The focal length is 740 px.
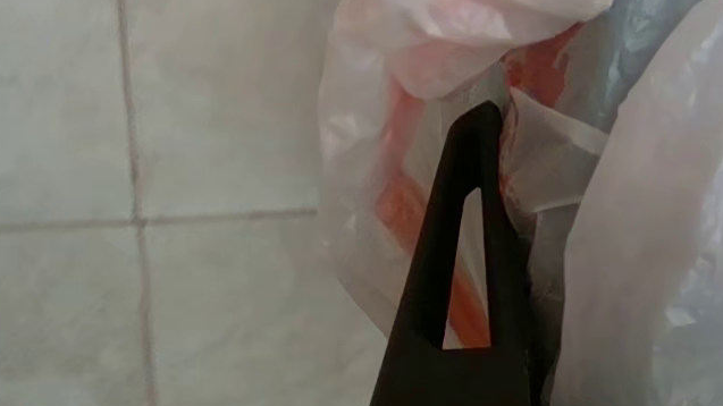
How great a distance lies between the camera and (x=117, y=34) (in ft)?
1.132

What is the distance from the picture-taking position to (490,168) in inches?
4.38

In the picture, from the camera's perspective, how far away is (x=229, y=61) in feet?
1.158

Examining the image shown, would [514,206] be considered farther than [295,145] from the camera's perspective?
No

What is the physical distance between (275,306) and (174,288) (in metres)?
0.049

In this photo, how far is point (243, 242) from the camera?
378 mm

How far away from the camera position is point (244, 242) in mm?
378

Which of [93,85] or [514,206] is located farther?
[93,85]

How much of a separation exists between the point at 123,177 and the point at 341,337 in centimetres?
13.5

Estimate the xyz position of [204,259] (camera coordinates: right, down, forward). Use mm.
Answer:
(-74, 27, 378)

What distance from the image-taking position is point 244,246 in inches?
14.89

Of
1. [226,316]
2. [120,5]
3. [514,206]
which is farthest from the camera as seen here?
[226,316]

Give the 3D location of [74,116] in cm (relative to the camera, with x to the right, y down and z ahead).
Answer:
(-12.7, -4.0, 35.3)

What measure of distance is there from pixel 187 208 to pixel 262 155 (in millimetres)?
43

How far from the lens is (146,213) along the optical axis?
1.210 ft

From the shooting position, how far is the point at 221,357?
395mm

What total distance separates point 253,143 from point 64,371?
0.143 metres

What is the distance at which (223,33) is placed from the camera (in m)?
0.349

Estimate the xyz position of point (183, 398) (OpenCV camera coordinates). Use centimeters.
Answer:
(-8.8, 9.8, 39.9)

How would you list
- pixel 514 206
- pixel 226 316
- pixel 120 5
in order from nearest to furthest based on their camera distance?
pixel 514 206, pixel 120 5, pixel 226 316

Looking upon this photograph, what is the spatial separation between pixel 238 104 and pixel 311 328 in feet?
0.401

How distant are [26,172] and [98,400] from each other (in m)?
0.119
